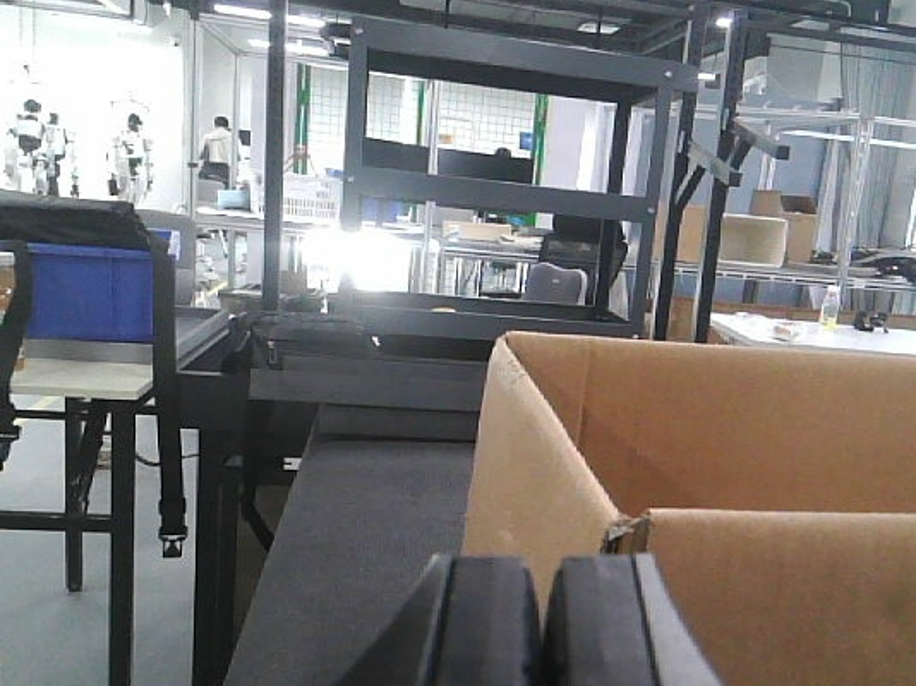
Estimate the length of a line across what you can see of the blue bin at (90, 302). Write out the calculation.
Real size ≈ 16.5 cm
Edge pixels: (89, 340), (93, 247)
Apparent size = √((93 − 89)² + (340 − 247)²) = 93 px
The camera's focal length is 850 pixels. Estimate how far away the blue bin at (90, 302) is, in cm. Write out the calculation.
Depth = focal length × real size ÷ apparent size = 850 × 16.5 ÷ 93 = 150.8 cm
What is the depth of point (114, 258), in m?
1.516
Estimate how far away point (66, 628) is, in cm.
194.0
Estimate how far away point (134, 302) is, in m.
1.538
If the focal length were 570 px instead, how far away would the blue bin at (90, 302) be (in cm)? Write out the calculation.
Depth = focal length × real size ÷ apparent size = 570 × 16.5 ÷ 93 = 101.1 cm
